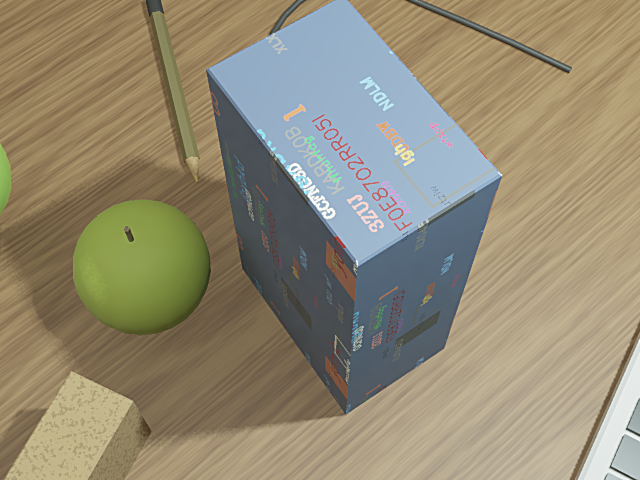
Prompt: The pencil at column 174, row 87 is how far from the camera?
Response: roughly 50.4 centimetres

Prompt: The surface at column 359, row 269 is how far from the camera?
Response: roughly 29.1 centimetres

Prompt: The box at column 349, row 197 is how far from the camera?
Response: roughly 29.8 centimetres

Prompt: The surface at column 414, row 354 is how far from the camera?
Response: roughly 42.1 centimetres

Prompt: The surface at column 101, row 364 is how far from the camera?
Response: roughly 44.5 centimetres

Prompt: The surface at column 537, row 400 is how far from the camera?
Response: roughly 43.7 centimetres

